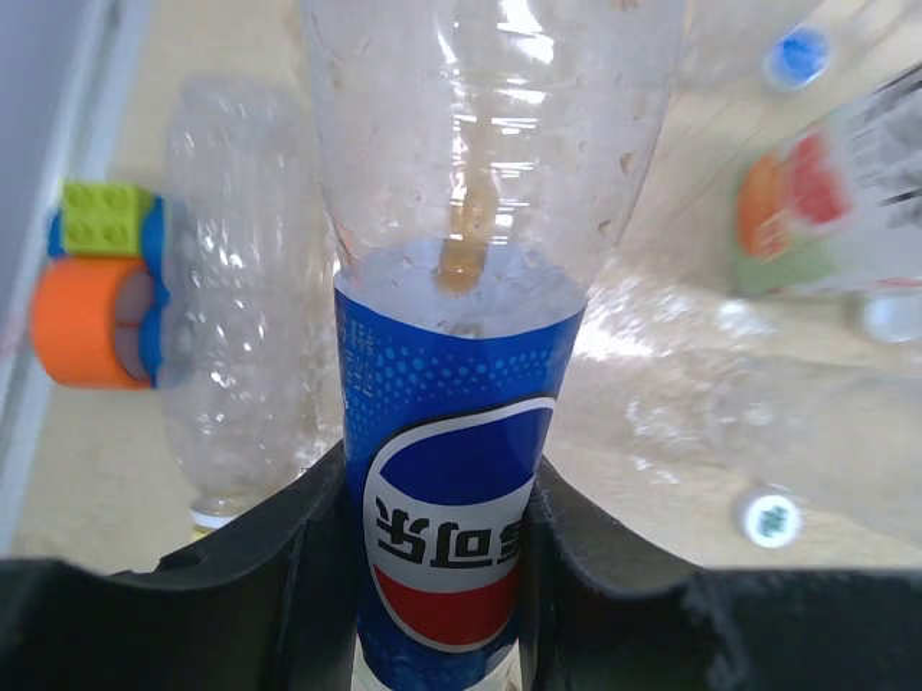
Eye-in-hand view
Would pulling the white cap near column 770, row 517 to the right bring it closer to the centre of the photo?
a) yes
b) no
b) no
Going by the picture, should the white cap near column 770, row 517 be shifted left or right to make it less off-centre?
a) left
b) right
a) left
